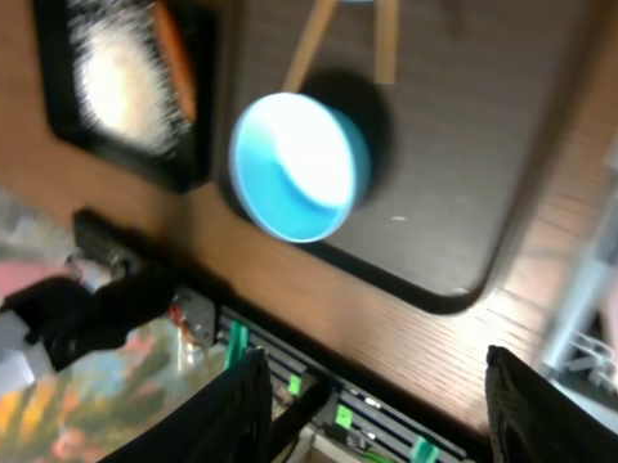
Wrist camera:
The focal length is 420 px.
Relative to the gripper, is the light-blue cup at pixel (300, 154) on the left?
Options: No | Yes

Yes

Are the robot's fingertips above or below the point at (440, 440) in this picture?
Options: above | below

above

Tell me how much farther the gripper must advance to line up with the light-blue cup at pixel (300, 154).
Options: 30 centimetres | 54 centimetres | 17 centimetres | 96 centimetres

30 centimetres

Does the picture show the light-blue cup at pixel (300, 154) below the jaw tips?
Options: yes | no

no

